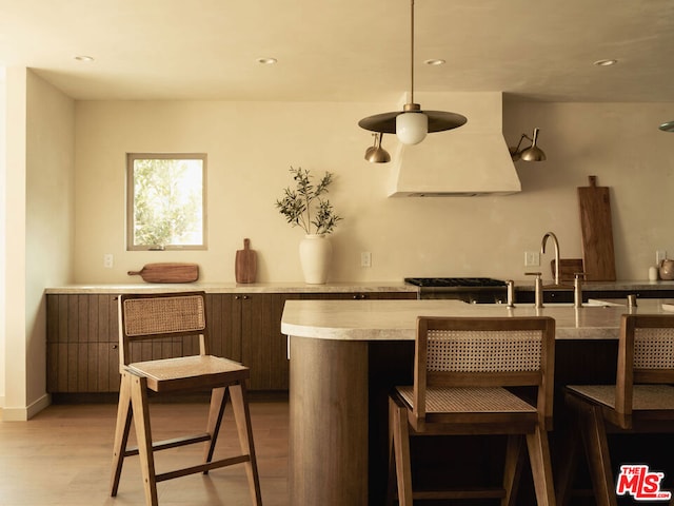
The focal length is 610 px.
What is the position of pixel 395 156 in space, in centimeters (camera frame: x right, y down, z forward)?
(49, -81, 520)

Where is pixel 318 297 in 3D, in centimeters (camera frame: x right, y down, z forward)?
(-14, 35, 478)

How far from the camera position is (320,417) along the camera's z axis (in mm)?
2295

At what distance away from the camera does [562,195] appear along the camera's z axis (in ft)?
17.8

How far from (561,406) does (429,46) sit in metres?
2.37

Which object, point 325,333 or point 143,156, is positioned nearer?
point 325,333

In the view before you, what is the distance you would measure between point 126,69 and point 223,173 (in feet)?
4.03

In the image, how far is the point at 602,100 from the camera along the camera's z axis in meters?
5.33

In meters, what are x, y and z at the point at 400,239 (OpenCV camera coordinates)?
(0.55, -0.11, 5.34)

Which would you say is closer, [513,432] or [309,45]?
[513,432]

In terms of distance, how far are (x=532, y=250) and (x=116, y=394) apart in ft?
12.0

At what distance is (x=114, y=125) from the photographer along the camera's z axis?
526cm

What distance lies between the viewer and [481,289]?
4.57 m

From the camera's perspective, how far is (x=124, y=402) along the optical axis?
279 centimetres

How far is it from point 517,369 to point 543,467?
0.35 meters

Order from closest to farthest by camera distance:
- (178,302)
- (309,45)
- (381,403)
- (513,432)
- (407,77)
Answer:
(513,432) → (381,403) → (178,302) → (309,45) → (407,77)

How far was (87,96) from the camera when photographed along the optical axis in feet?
16.8

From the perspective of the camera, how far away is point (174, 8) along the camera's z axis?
3.30m

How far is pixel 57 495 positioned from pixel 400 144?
3541 millimetres

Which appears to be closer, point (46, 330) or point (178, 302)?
point (178, 302)

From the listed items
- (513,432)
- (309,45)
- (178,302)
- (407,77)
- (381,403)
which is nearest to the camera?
(513,432)

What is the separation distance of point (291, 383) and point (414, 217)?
3.12 meters

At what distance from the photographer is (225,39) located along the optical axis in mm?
3764
